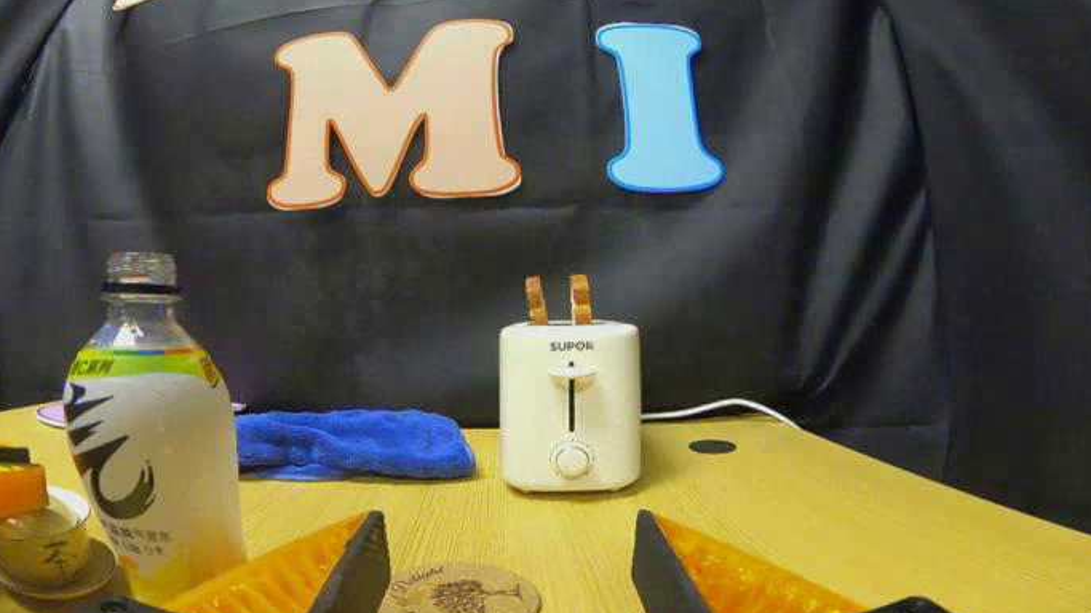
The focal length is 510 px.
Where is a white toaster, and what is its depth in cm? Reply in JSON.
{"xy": [567, 361], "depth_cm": 50.9}
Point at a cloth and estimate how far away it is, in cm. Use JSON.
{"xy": [299, 444], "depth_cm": 55.7}
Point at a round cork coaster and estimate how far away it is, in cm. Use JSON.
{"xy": [462, 604], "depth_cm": 28.7}
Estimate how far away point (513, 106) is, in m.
0.877
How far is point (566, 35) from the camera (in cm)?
88.4
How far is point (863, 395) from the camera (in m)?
0.832
